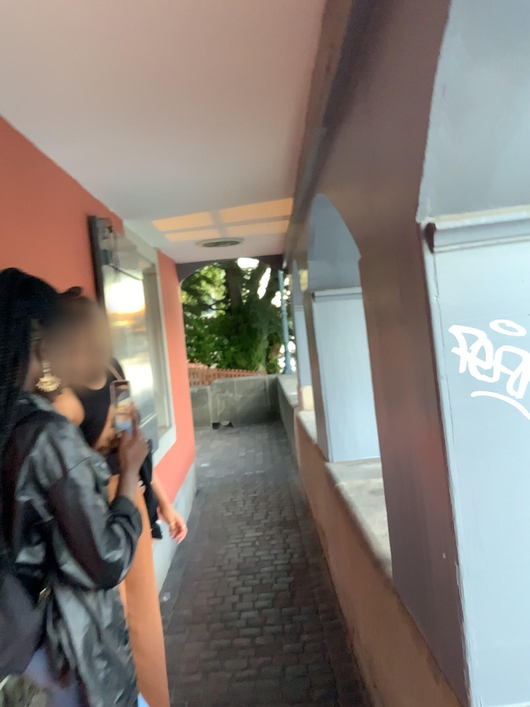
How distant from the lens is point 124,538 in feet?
3.98

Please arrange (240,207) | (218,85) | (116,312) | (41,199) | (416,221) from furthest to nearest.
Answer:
(116,312) → (240,207) → (41,199) → (218,85) → (416,221)

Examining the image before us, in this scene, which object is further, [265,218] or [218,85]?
[265,218]

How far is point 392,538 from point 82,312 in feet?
3.52

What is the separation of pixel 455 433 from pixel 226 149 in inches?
62.8

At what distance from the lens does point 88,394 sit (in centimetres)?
184

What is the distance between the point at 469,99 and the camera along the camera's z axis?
3.01ft

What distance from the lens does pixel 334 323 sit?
128 inches

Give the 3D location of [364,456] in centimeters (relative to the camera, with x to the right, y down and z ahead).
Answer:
(52, 57, 307)

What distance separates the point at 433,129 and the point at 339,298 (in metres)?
2.24

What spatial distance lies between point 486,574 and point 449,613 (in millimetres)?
109

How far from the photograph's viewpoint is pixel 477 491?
1082 mm

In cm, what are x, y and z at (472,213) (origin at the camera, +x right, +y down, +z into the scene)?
(38, -24, 107)

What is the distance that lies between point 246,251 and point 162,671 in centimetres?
306

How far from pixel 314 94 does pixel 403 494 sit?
116 cm

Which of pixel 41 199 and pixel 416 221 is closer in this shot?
pixel 416 221

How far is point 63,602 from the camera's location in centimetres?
114

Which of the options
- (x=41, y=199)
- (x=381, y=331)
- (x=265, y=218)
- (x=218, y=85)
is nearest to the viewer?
(x=381, y=331)

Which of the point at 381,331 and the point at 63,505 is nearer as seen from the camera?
the point at 63,505

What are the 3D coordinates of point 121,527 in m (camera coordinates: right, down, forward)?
(-0.29, 0.37, 1.22)

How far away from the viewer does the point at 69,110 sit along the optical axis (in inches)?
70.4

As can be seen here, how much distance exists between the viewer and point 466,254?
1.07m

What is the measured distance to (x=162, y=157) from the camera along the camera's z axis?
7.60 ft
